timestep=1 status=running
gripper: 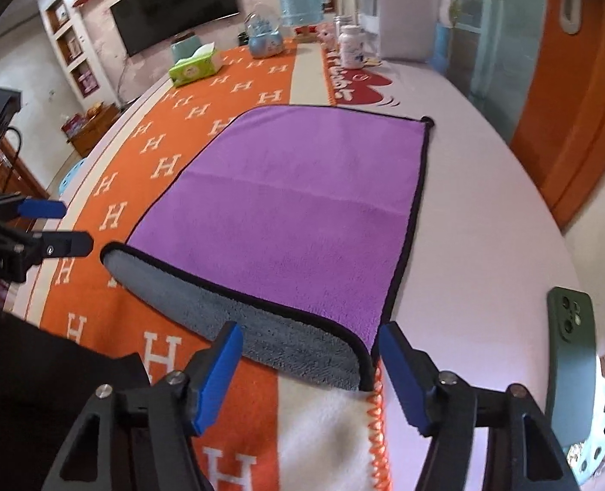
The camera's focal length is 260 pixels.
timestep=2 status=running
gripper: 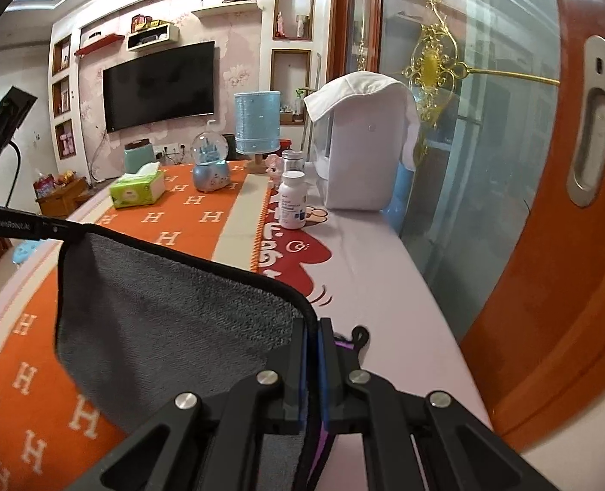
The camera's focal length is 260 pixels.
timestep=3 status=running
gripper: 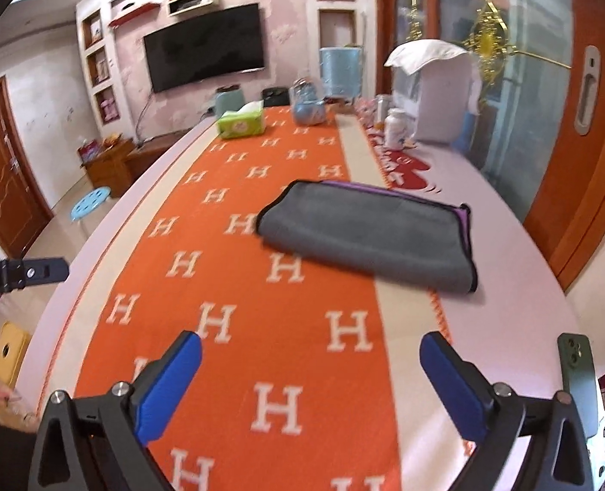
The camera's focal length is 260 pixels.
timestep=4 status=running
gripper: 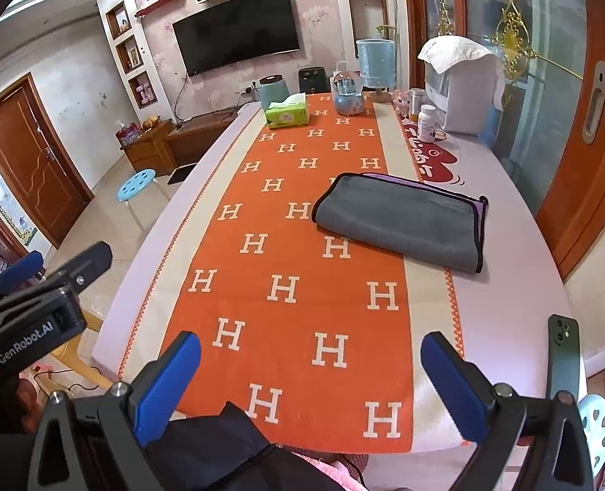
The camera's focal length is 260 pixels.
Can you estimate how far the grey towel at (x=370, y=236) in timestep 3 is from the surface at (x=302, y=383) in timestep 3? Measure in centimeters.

21.2 centimetres

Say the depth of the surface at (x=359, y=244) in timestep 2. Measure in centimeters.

46.2 centimetres

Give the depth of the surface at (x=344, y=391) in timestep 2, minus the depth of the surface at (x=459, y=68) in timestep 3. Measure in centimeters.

-39.4 centimetres

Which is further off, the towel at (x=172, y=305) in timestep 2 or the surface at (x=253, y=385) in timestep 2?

The towel at (x=172, y=305) in timestep 2

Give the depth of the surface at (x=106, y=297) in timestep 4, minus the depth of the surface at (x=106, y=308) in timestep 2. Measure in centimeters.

129.7 centimetres

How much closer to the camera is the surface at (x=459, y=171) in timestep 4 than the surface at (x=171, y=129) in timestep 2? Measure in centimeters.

139.3 centimetres

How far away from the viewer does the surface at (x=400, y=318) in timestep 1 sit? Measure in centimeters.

18.4 centimetres

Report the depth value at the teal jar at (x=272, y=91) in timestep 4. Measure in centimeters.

85.0 centimetres

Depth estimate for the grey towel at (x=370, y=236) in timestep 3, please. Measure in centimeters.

35.0 centimetres

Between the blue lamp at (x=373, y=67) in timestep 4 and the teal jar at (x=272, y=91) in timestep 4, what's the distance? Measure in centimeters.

37.7 centimetres

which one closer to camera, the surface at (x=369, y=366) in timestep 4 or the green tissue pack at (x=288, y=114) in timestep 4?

The surface at (x=369, y=366) in timestep 4

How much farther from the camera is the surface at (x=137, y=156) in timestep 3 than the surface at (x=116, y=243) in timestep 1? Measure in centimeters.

179.9 centimetres

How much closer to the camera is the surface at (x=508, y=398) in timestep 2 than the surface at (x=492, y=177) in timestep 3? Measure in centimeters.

49.7 centimetres

